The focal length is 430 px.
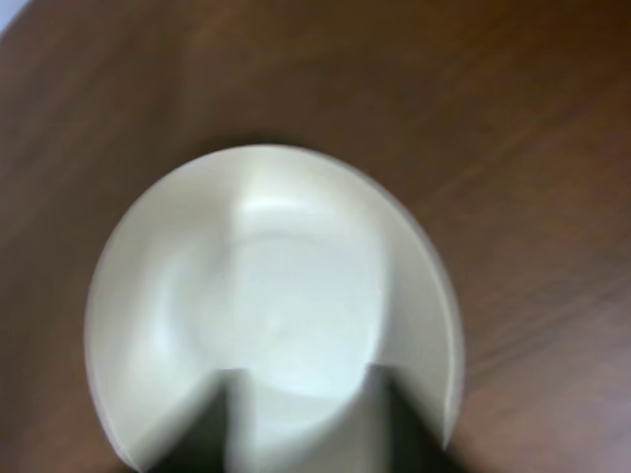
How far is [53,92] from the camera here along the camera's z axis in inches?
12.35

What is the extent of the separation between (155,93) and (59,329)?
0.183m

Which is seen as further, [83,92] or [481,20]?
[83,92]

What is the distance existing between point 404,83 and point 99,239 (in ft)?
0.751

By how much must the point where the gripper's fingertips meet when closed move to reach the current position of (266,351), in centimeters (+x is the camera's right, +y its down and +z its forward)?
(-2.6, 3.6, 16.6)

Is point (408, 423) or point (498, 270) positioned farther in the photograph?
point (498, 270)

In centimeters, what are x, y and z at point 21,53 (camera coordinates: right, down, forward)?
(-23.3, -14.6, 32.5)

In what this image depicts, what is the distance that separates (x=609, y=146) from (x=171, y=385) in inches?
11.24

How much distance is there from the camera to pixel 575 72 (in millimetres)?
225

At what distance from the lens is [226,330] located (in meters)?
0.267

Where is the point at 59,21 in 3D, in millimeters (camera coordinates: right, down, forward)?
(-197, -165, 317)

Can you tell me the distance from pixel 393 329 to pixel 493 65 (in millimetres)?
155

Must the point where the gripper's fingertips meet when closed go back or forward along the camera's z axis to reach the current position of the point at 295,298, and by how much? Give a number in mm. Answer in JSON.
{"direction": "forward", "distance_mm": 162}

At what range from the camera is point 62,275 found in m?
0.303

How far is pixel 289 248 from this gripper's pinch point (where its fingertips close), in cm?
16.5

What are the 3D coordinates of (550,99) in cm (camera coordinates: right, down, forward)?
(12.3, -7.2, 22.7)

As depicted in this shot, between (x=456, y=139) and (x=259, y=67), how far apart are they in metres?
0.130

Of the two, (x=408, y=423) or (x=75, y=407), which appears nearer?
(x=408, y=423)

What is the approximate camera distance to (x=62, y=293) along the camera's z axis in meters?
0.302

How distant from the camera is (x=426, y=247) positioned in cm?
23.9

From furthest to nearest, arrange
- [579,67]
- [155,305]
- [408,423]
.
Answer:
[155,305] > [579,67] > [408,423]

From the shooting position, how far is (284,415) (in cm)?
25.5

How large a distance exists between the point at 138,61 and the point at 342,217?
0.611ft

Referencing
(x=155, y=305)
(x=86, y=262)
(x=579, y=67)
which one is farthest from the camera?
(x=86, y=262)

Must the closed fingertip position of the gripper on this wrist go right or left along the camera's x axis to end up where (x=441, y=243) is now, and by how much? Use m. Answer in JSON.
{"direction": "right", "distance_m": 0.073}

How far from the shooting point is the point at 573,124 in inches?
8.82

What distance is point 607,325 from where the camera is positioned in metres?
0.216
